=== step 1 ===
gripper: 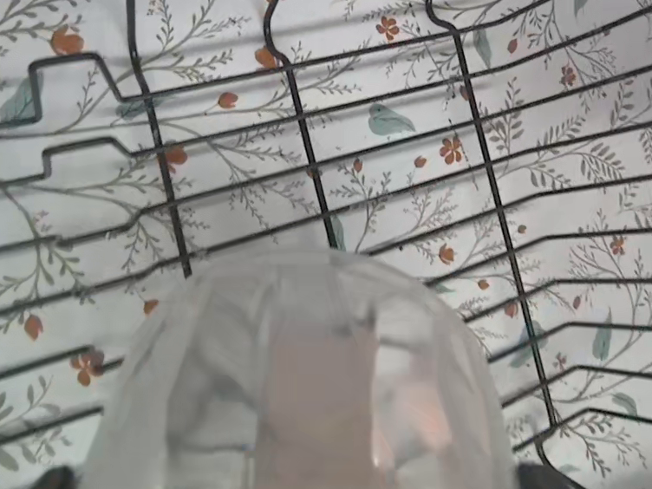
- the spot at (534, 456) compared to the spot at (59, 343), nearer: the spot at (59, 343)
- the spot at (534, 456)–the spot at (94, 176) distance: 308mm
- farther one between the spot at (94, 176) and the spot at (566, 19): the spot at (566, 19)
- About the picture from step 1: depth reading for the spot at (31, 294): 281mm
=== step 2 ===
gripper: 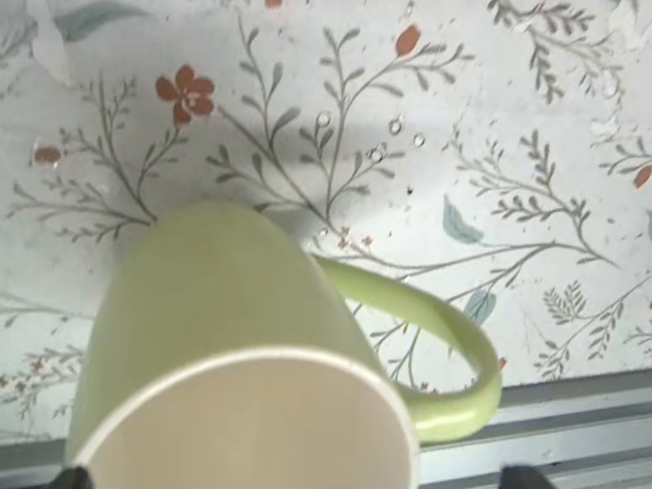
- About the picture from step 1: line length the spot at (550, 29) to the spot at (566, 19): 17mm
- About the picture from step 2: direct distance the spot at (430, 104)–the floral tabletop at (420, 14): 33mm
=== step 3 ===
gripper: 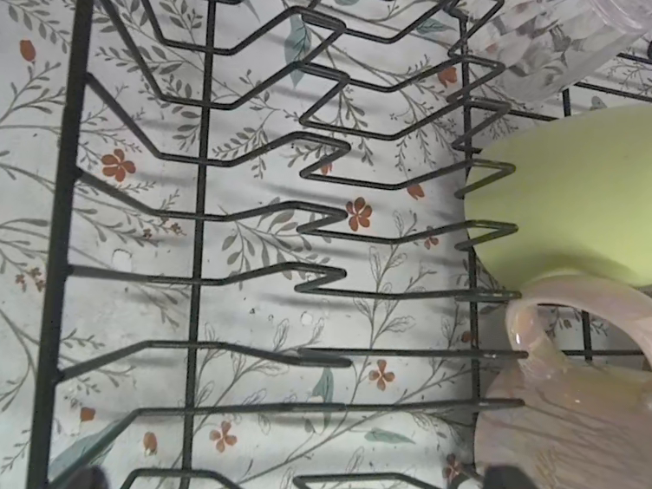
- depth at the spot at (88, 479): 92mm
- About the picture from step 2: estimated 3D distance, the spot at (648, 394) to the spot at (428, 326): 204mm
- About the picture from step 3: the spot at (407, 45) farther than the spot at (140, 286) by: 74mm
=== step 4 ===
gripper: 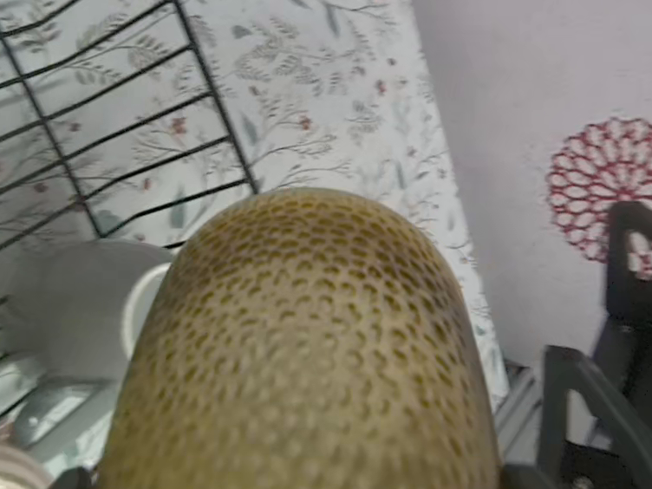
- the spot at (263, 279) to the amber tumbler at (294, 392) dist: 19mm
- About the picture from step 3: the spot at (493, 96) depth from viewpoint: 368mm
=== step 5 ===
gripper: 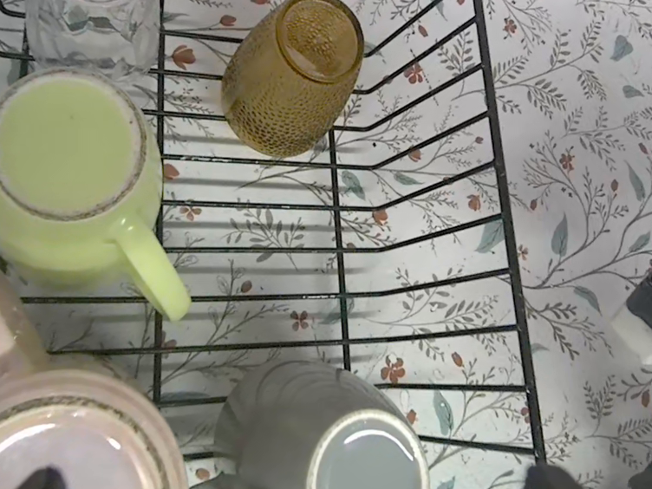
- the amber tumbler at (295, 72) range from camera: 282mm
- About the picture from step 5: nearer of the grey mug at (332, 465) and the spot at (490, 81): the grey mug at (332, 465)
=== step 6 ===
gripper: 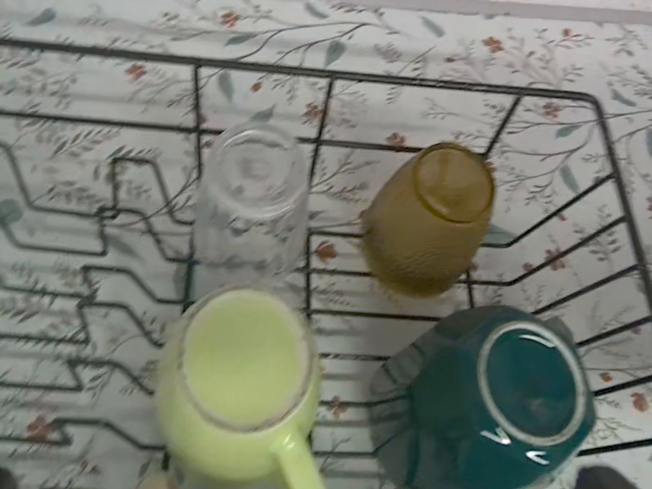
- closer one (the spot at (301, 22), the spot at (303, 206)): the spot at (303, 206)
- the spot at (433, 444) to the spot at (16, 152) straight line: 329mm
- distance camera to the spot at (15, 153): 401mm
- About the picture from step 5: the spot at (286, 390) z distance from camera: 277mm
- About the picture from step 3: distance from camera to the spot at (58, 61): 261mm
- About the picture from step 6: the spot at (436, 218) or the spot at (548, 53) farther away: the spot at (548, 53)
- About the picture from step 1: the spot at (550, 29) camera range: 395mm
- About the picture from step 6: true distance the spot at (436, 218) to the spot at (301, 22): 252mm
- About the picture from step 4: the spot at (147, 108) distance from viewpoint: 414mm
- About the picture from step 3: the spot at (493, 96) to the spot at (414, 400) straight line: 181mm
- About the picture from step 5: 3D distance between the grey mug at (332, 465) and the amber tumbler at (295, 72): 166mm
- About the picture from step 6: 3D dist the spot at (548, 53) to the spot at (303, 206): 333mm
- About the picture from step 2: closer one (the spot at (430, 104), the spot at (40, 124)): the spot at (40, 124)
